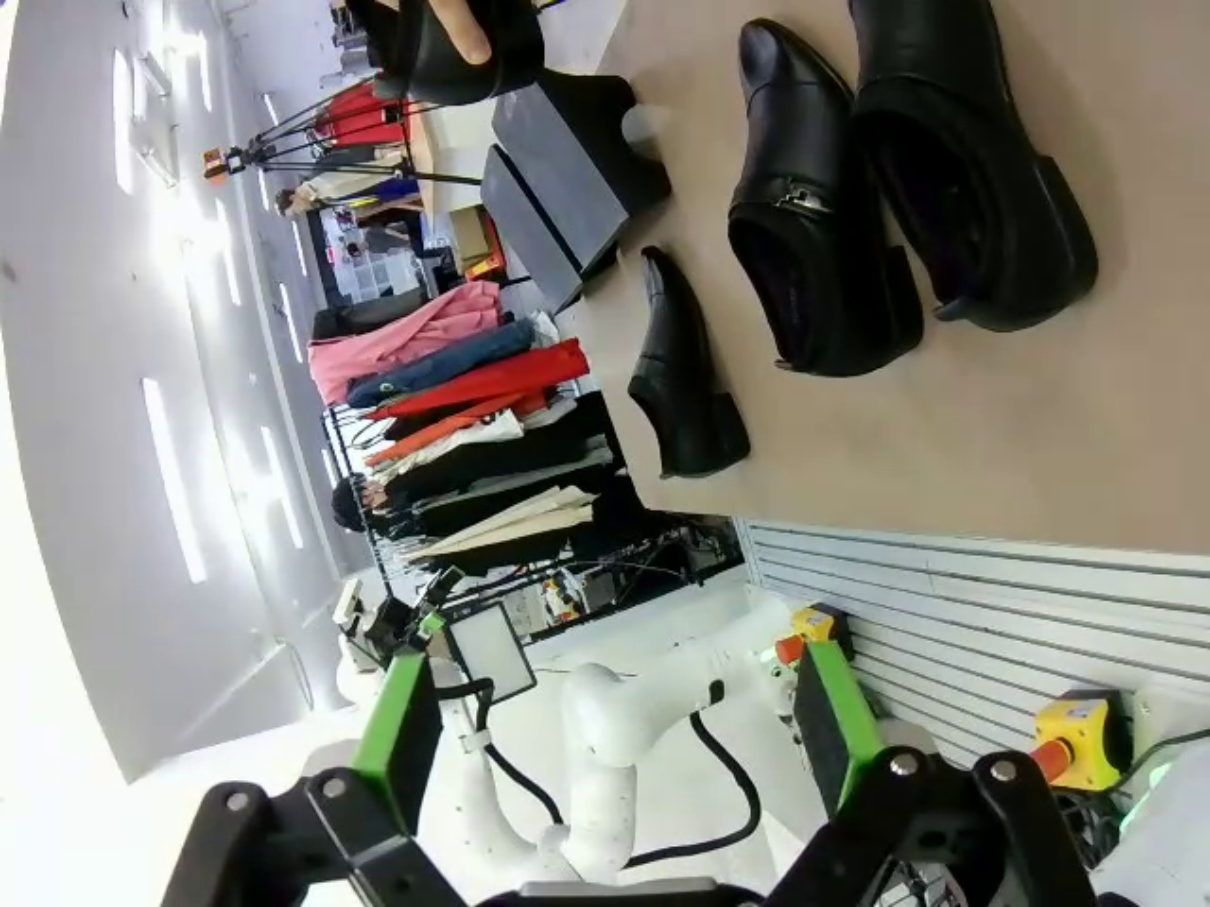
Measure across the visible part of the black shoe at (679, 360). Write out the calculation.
Real span: about 9.0 cm
Opposite edges: (631, 378), (707, 350)
Span in the image = sqrt((707 - 631)^2 + (378 - 350)^2) = 81 px
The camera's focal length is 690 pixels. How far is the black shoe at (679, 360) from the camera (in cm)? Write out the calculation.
Depth = focal length * real span / span in the image = 690 * 9.0 / 81 = 76.7 cm
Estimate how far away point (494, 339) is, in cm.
215.2
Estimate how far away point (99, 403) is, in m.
2.559
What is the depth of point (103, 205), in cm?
287.3
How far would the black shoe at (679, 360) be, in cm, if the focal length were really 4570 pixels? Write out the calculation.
Depth = focal length * real span / span in the image = 4570 * 9.0 / 81 = 507.8 cm
